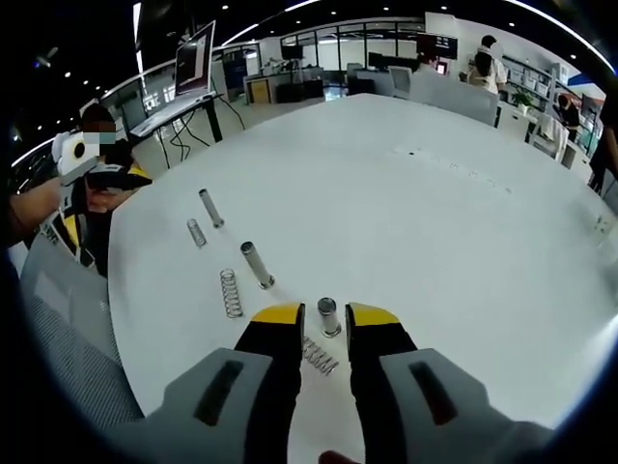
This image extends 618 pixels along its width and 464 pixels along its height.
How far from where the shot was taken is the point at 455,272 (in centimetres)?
18.2

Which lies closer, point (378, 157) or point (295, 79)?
point (378, 157)

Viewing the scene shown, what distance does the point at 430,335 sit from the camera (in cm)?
13.8

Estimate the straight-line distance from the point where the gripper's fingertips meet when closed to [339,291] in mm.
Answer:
62

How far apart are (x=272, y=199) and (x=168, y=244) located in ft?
0.596

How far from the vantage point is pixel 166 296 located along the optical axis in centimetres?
18.4

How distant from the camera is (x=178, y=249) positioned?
0.241m

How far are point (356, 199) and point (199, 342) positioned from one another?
0.874 feet

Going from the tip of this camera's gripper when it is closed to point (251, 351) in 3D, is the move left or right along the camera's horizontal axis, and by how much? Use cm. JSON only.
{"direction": "left", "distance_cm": 3.0}

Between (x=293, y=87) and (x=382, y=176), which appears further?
(x=293, y=87)

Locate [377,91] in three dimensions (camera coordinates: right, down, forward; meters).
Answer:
(1.126, -2.486, 3.222)

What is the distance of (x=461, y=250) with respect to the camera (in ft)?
0.659

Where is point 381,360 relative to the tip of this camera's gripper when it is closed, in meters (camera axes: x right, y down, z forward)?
(0.019, -0.013, -0.067)

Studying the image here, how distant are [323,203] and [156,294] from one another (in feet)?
0.856

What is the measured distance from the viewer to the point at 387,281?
0.612ft

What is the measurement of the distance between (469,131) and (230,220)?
835 millimetres

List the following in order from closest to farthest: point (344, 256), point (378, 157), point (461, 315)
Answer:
point (461, 315) < point (344, 256) < point (378, 157)

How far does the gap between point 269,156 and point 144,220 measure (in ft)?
1.025

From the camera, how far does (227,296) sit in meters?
0.186

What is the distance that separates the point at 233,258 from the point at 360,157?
31.1 centimetres

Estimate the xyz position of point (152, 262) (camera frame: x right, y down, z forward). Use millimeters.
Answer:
(-244, 59, 225)

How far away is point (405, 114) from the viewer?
0.645m

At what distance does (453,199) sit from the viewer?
10.82 inches

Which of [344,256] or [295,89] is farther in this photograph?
[295,89]

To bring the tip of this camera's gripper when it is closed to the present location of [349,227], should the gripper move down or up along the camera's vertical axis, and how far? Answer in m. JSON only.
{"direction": "up", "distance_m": 0.055}

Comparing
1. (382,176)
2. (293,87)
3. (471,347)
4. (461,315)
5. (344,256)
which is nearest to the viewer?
(471,347)

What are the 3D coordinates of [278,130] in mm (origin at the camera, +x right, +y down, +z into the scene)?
(-117, -273, 566)
